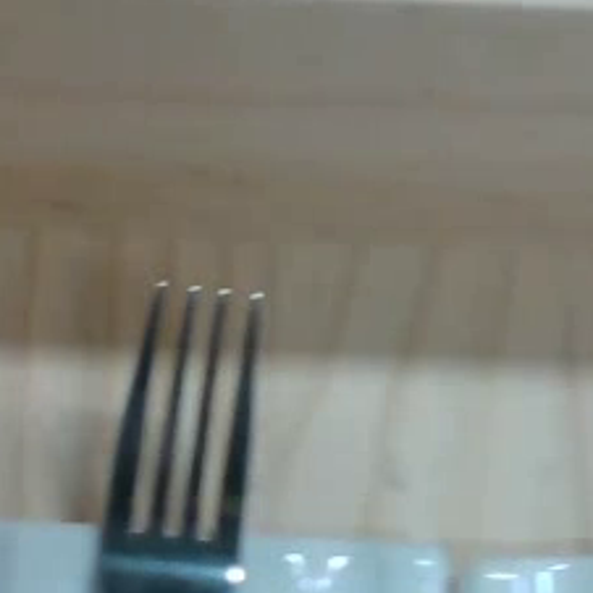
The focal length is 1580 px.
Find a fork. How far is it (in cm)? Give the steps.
Location: (171, 573)
Endpoints: (99, 581), (238, 591)
Size in the image = √((238 - 99)² + (591 - 581)²) = 139 px
Real size ≈ 2.7 cm
Distance from the camera = focal length · real size / size in the image = 1580 · 2.7 / 139 = 30.7 cm
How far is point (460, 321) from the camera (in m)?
0.345
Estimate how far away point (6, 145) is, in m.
0.307
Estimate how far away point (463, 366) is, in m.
0.342
